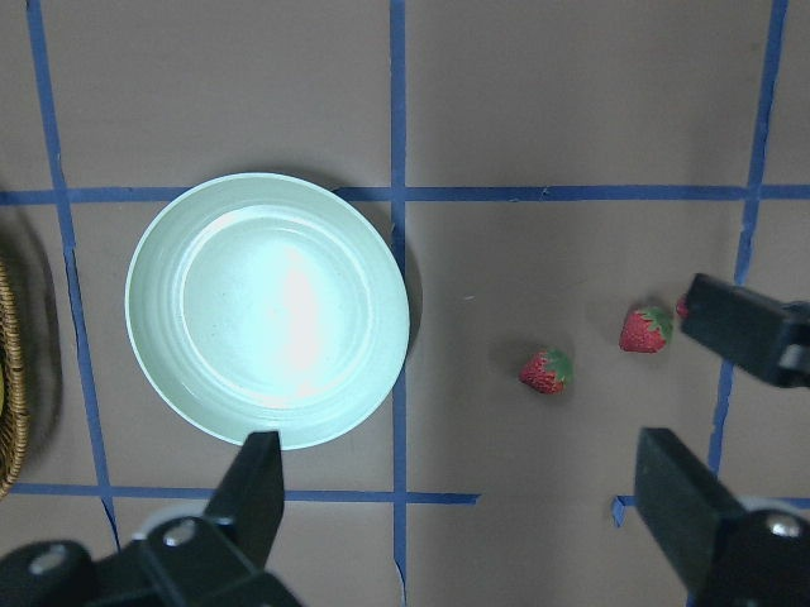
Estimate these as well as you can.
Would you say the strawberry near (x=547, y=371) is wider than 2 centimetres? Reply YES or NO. YES
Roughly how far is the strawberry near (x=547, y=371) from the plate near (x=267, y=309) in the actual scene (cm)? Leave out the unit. 20.2
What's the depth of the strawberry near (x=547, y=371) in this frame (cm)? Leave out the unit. 40.9
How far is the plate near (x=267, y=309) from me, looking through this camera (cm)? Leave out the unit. 42.3
